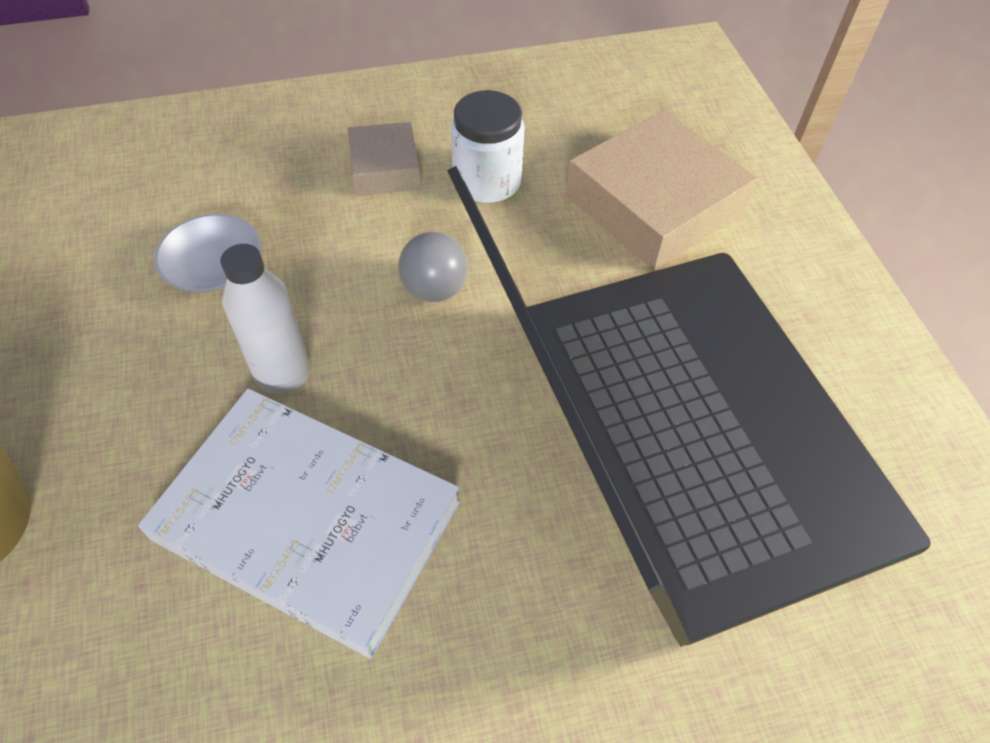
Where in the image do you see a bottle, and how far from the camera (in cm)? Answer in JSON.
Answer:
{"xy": [263, 321], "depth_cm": 62.3}

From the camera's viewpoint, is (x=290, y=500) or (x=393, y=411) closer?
(x=290, y=500)

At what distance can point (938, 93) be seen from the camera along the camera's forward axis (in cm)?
235.2

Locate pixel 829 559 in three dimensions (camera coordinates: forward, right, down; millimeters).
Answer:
(619, 262, 147)

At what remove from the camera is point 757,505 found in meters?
0.643

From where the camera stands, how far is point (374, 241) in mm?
813

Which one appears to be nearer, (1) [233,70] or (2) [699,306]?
(2) [699,306]

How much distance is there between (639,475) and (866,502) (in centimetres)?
18.6

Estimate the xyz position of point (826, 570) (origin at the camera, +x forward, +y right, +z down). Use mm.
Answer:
(614, 258, 155)

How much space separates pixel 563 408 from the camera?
468mm

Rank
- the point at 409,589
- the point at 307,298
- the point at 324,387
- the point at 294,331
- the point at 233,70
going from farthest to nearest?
the point at 233,70 → the point at 307,298 → the point at 324,387 → the point at 294,331 → the point at 409,589

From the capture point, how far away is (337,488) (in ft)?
2.055

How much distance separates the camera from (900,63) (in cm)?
243.0

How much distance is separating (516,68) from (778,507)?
0.623 metres

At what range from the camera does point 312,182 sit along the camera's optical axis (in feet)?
2.819

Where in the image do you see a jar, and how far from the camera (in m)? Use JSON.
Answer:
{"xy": [488, 144], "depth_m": 0.778}

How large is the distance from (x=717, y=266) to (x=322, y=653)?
0.511 meters

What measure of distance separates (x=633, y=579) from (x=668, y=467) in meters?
0.099

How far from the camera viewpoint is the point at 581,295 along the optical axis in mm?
763
